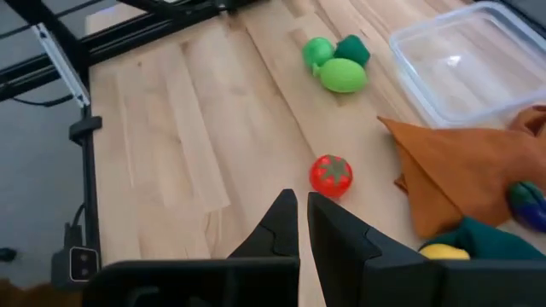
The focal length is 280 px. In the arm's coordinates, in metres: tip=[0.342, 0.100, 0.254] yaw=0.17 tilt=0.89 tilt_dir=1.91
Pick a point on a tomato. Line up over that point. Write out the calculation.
Tomato: pixel (330, 174)
Where the gripper would land: (324, 275)
Error right in the image ≈ 0.019 m
Error up in the image ≈ 0.108 m
Image right, in the arm's axes = (cos(yaw), sin(yaw)) = (cos(0.17), sin(0.17)) = (0.986, 0.169)
Image up, in the arm's axes = (-sin(yaw), cos(yaw)) = (-0.169, 0.986)
Move = error right × image right + error up × image up = 0.019 × (0.986, 0.169) + 0.108 × (-0.169, 0.986) = (0.000, 0.110) m
Goal = tip + move = (0.342, 0.100) + (0.000, 0.110) = (0.342, 0.210) m
Length of the move = √(0.000² + 0.110²) = 0.110 m
Lined up to begin with (within 0.02 m)? 0.110 ≥ 0.02, so no
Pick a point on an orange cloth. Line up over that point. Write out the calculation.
Orange cloth: pixel (463, 163)
Where the gripper would land: (324, 275)
Error right in the image ≈ 0.169 m
Error up in the image ≈ 0.110 m
Image right, in the arm's axes = (cos(yaw), sin(yaw)) = (cos(0.17), sin(0.17)) = (0.986, 0.169)
Image up, in the arm's axes = (-sin(yaw), cos(yaw)) = (-0.169, 0.986)
Move = error right × image right + error up × image up = 0.169 × (0.986, 0.169) + 0.110 × (-0.169, 0.986) = (0.148, 0.137) m
Goal = tip + move = (0.342, 0.100) + (0.148, 0.137) = (0.490, 0.237) m
Length of the move = √(0.148² + 0.137²) = 0.202 m
Lined up to begin with (within 0.02 m)? 0.202 ≥ 0.02, so no
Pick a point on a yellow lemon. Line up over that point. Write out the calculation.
Yellow lemon: pixel (435, 251)
Where the gripper would land: (324, 275)
Error right in the image ≈ 0.120 m
Error up in the image ≈ 0.018 m
Image right, in the arm's axes = (cos(yaw), sin(yaw)) = (cos(0.17), sin(0.17)) = (0.986, 0.169)
Image up, in the arm's axes = (-sin(yaw), cos(yaw)) = (-0.169, 0.986)
Move = error right × image right + error up × image up = 0.120 × (0.986, 0.169) + 0.018 × (-0.169, 0.986) = (0.115, 0.038) m
Goal = tip + move = (0.342, 0.100) + (0.115, 0.038) = (0.457, 0.138) m
Length of the move = √(0.115² + 0.038²) = 0.121 m
Lined up to begin with (within 0.02 m)? 0.121 ≥ 0.02, so no
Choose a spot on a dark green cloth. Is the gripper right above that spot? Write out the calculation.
Dark green cloth: pixel (488, 243)
Where the gripper would land: (324, 275)
Error right in the image ≈ 0.168 m
Error up in the image ≈ 0.022 m
Image right, in the arm's axes = (cos(yaw), sin(yaw)) = (cos(0.17), sin(0.17)) = (0.986, 0.169)
Image up, in the arm's axes = (-sin(yaw), cos(yaw)) = (-0.169, 0.986)
Move = error right × image right + error up × image up = 0.168 × (0.986, 0.169) + 0.022 × (-0.169, 0.986) = (0.162, 0.050) m
Goal = tip + move = (0.342, 0.100) + (0.162, 0.050) = (0.504, 0.150) m
Length of the move = √(0.162² + 0.050²) = 0.170 m
Lined up (within 0.02 m)? 0.170 ≥ 0.02, so no
